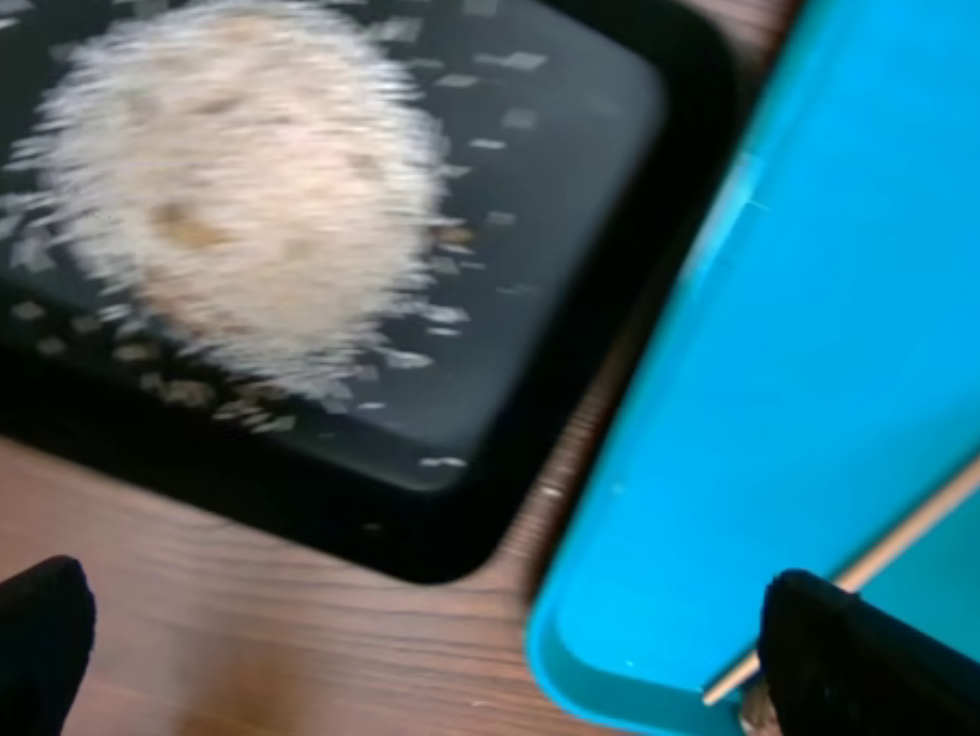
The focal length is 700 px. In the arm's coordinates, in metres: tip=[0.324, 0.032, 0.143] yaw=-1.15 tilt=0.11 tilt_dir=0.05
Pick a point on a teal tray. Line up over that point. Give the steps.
Teal tray: at (894, 301)
Going straight down, the gripper lands at: (410, 298)
Offset right in the picture ~ 0.167 m
Offset up in the picture ~ 0.000 m
Picture right, in the arm's axes = (cos(yaw), sin(yaw)) = (cos(-1.15), sin(-1.15)) = (0.408, -0.913)
Picture up, in the arm's axes = (-sin(yaw), cos(yaw)) = (0.913, 0.408)
Move = offset right * picture right + offset up * picture up = 0.167 * (0.408, -0.913) + 0.000 * (0.913, 0.408) = (0.068, -0.152) m
New position = tip + move = (0.324, 0.032) + (0.068, -0.152) = (0.392, -0.120) m
Distance to move = sqrt(0.068**2 + (-0.152)**2) = 0.167 m
Lined up before moving (within 0.02 m)? 0.167 >= 0.02, so no
